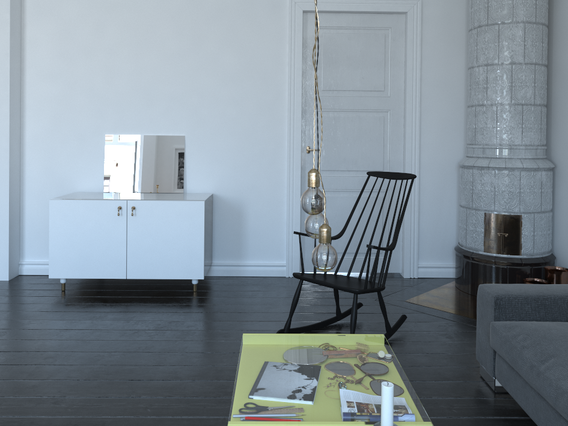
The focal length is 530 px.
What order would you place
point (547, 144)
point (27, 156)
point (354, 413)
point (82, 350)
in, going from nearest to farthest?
1. point (82, 350)
2. point (547, 144)
3. point (27, 156)
4. point (354, 413)

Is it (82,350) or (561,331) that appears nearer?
(561,331)

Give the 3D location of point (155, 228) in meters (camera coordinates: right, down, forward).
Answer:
(-0.99, 0.12, 4.17)

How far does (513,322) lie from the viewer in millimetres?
2587

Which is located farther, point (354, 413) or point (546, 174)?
point (354, 413)

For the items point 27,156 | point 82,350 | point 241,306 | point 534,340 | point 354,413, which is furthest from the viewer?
point 354,413

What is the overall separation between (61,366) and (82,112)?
2420 mm

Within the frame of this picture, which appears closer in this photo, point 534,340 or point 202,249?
point 534,340

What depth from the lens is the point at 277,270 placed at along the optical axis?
4778mm

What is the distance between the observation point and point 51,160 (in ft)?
15.2

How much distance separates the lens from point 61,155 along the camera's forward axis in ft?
15.2

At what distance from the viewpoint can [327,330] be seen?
3.53 meters

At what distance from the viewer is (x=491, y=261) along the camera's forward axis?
4138 millimetres

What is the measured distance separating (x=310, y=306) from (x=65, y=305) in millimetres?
1778

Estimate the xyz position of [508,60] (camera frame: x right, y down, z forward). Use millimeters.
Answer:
(1732, -1164, 3957)

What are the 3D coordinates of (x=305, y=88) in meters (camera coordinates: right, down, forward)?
(0.19, -1.11, 4.63)

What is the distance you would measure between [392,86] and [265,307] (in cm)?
222

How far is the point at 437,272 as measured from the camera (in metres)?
4.80

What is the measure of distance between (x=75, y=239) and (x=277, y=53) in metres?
2.27

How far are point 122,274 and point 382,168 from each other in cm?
237

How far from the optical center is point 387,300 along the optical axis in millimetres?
4163

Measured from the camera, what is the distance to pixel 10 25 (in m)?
4.28

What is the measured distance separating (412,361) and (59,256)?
8.97 feet
